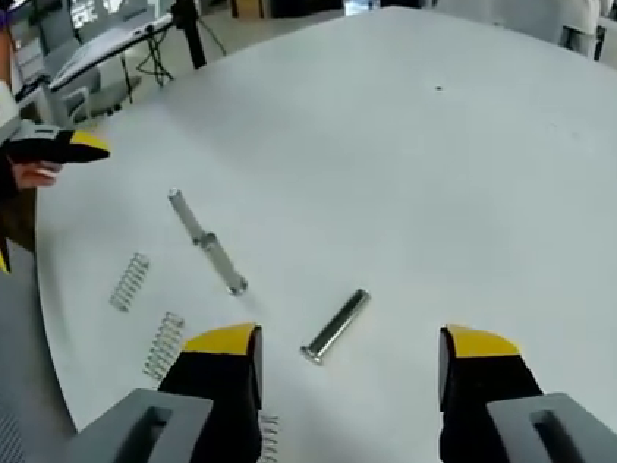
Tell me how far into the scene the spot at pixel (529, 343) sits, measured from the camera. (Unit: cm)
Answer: ~15.9 centimeters.
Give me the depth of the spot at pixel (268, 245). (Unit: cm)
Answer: ~25.2 centimeters.
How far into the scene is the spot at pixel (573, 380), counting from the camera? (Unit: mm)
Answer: ~131 millimeters.
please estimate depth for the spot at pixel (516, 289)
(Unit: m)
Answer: ~0.186 meters.
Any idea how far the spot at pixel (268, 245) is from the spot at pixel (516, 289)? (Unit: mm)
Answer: ~195 millimeters.
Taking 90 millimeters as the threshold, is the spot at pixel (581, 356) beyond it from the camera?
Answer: Yes.
